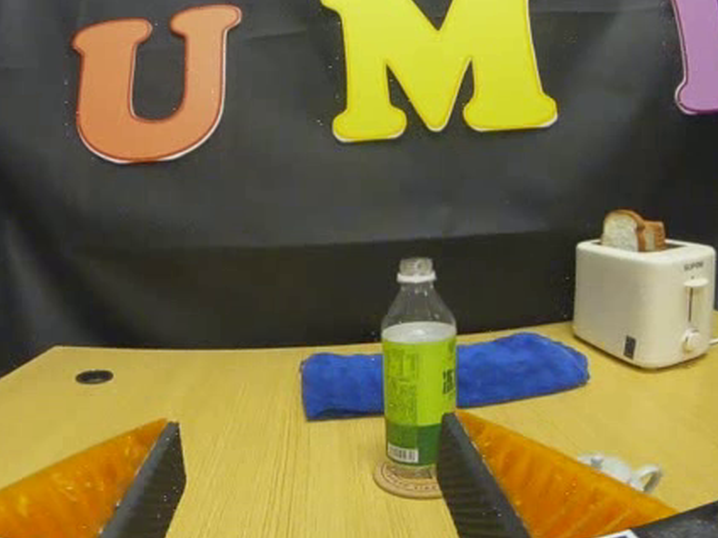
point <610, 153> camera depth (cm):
72
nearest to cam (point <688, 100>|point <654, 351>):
point <654, 351>
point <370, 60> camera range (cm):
72
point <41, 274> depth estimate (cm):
80
